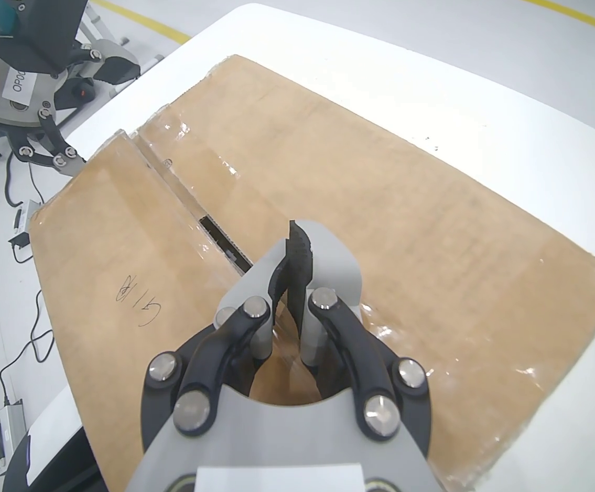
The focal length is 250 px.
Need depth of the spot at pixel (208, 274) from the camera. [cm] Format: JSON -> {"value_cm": 13.7}
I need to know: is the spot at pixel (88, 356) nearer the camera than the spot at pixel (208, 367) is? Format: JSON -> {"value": false}
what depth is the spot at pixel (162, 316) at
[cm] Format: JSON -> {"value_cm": 13.3}
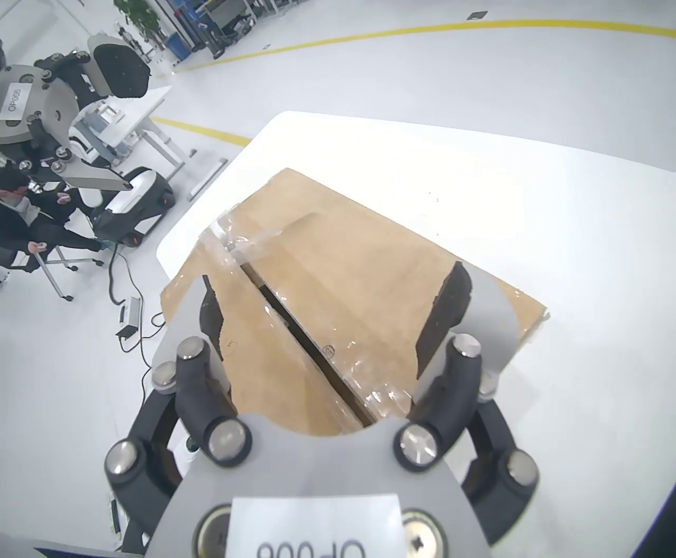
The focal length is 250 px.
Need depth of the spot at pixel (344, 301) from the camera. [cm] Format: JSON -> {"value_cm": 20.2}
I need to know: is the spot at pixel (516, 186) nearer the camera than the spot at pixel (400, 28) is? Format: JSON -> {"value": true}
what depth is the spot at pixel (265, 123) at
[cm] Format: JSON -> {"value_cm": 218.8}
